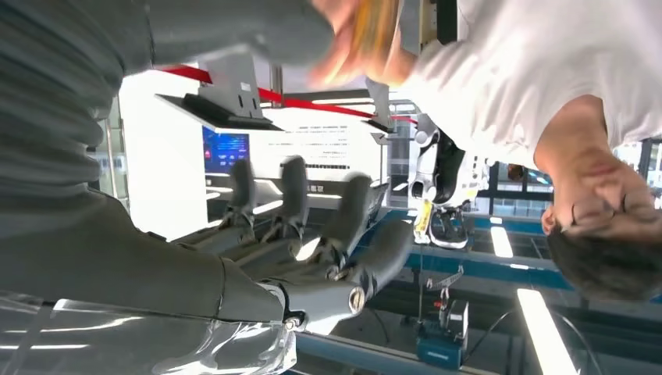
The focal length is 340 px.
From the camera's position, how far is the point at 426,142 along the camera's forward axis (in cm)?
177.3

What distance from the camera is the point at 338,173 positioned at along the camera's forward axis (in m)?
6.026
